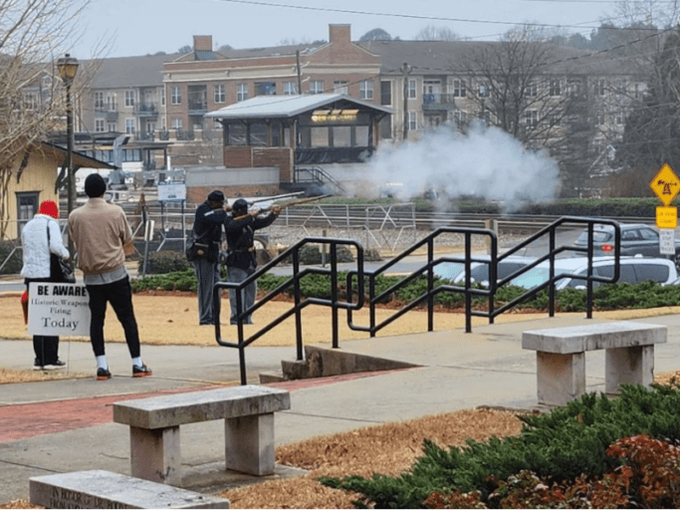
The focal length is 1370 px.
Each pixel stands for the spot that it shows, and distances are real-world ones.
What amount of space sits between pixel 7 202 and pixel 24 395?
36.9 meters

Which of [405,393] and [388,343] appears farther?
[388,343]

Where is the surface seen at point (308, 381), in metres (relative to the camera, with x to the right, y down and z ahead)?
(-0.25, 0.97, 10.59)

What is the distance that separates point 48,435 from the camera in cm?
815

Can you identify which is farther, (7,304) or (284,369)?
(7,304)

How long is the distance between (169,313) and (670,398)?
528 inches

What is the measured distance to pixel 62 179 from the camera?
151 feet

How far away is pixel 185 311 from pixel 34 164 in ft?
90.9

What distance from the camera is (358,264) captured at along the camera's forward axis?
12.0 m

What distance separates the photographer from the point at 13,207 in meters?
46.6

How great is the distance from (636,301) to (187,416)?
12.5 meters

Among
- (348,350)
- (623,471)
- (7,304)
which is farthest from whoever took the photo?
(7,304)

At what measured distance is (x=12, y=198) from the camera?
4655 centimetres

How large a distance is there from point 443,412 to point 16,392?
406 centimetres

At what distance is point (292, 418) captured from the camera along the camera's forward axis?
27.4 feet

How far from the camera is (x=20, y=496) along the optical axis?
6400mm

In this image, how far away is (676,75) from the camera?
75.7 metres

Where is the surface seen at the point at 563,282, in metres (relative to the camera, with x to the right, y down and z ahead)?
(3.57, 0.44, 21.97)

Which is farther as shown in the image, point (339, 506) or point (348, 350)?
point (348, 350)

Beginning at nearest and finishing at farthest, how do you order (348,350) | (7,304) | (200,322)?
1. (348,350)
2. (200,322)
3. (7,304)

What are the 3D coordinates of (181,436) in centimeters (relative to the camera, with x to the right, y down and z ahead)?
(-91, 105, 790)

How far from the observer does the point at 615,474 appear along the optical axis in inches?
236

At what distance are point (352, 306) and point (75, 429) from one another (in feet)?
13.2
